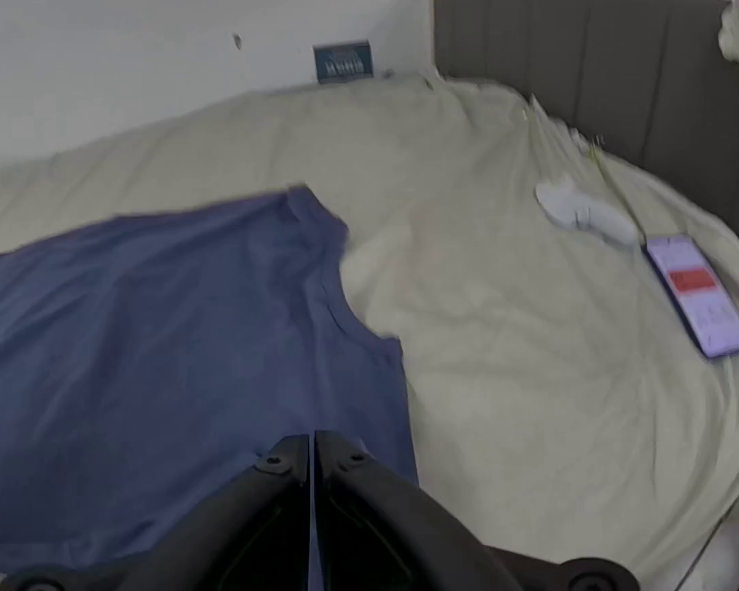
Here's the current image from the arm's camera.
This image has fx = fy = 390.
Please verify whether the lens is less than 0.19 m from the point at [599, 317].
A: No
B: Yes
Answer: A: No
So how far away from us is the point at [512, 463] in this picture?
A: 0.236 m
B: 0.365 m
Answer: A: 0.236 m
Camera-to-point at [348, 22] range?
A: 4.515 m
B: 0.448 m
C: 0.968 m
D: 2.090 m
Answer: C: 0.968 m
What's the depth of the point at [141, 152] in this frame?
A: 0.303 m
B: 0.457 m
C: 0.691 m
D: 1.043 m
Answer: C: 0.691 m
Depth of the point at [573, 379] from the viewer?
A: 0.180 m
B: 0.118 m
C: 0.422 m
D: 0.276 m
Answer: D: 0.276 m
